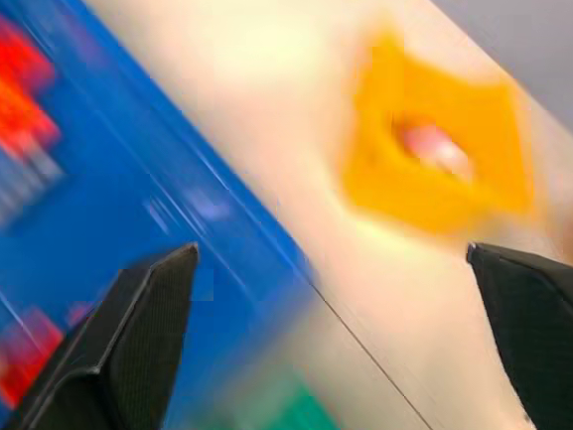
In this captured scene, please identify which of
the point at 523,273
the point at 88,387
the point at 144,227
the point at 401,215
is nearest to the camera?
the point at 88,387

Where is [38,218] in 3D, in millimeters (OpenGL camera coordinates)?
(-140, -2, -214)

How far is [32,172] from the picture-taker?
22.2cm

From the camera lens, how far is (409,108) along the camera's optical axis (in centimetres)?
34.6

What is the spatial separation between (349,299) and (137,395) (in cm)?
21.8

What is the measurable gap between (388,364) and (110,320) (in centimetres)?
23.1

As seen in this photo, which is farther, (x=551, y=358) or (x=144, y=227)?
(x=144, y=227)

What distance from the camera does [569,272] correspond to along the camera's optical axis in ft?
0.243

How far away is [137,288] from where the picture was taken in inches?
2.70

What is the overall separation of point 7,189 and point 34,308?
0.232ft

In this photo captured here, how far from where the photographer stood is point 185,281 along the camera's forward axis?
9.1 centimetres

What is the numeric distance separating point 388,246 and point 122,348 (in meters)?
0.263

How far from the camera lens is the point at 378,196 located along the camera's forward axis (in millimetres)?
282

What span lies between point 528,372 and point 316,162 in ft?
0.838

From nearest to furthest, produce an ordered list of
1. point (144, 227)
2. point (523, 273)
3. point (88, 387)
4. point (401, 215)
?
point (88, 387) → point (523, 273) → point (144, 227) → point (401, 215)

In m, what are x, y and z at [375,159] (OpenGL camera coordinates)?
(0.060, 0.037, -0.265)

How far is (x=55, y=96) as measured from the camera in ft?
0.798

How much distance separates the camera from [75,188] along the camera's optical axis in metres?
0.229

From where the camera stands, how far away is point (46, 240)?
0.695 feet

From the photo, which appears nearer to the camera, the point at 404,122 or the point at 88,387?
the point at 88,387

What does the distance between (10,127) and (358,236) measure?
23.9cm

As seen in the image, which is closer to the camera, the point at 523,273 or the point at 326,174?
the point at 523,273

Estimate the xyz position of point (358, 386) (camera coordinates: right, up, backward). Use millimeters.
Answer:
(44, -107, -242)
